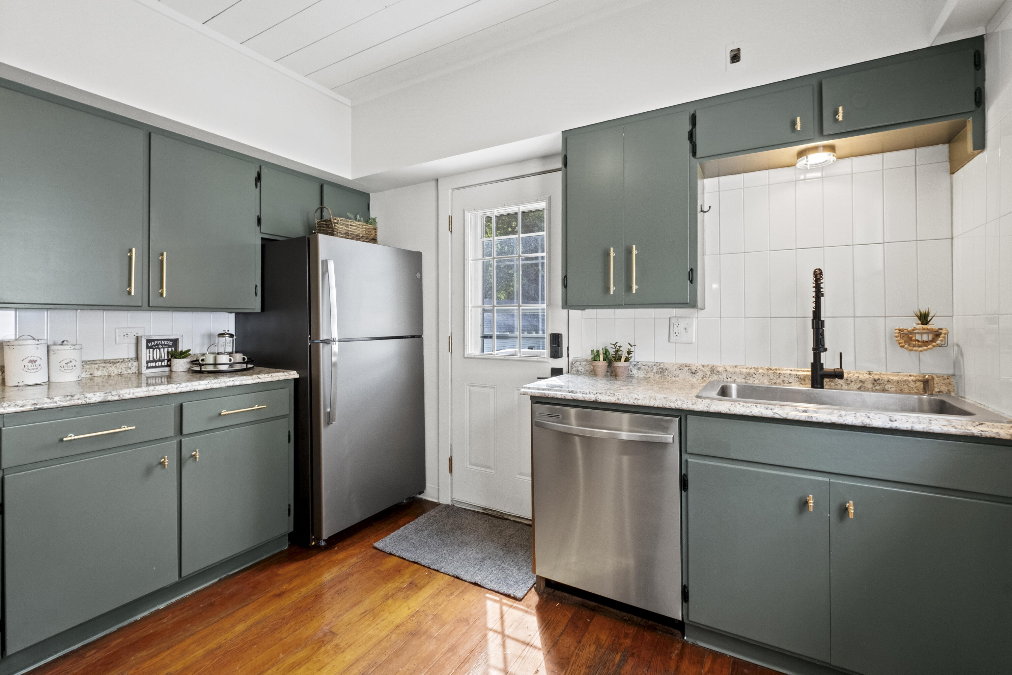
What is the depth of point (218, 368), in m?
2.344
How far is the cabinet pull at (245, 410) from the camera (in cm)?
212.4
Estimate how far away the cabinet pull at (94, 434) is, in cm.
160.4
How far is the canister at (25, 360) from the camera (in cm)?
188.5
